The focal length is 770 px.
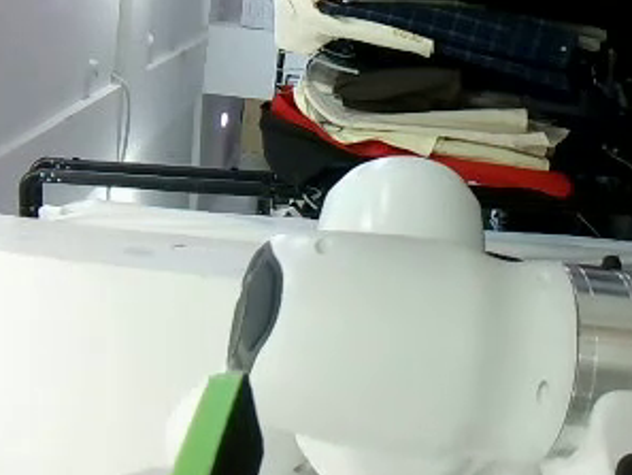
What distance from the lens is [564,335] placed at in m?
0.274

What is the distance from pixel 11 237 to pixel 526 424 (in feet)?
6.359

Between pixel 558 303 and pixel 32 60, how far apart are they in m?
2.830

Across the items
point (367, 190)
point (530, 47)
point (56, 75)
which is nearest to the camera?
point (367, 190)

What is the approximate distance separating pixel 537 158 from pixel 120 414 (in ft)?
4.178

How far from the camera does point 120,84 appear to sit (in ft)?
12.310

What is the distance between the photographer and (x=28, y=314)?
1.921m

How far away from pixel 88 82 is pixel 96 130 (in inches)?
10.32

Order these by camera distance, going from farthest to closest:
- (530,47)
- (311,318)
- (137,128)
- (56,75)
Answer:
(137,128)
(56,75)
(530,47)
(311,318)

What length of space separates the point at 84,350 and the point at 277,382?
5.786 ft

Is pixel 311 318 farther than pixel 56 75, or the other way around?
pixel 56 75

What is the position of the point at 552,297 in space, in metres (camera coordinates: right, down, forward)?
(0.088, 0.023, 0.282)

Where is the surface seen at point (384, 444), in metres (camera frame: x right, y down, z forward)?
(0.025, 0.082, 0.299)

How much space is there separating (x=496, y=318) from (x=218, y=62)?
16.379 ft

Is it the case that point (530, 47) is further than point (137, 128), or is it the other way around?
point (137, 128)

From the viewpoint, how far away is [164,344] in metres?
1.910

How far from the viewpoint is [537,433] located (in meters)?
0.280

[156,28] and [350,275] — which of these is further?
[156,28]

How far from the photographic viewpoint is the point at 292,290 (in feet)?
0.931

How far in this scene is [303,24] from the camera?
1761 mm

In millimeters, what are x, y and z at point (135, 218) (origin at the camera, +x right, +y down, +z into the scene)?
(-540, -50, 2261)

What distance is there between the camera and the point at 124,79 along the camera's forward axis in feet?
12.421

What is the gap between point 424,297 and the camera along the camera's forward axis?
284 millimetres
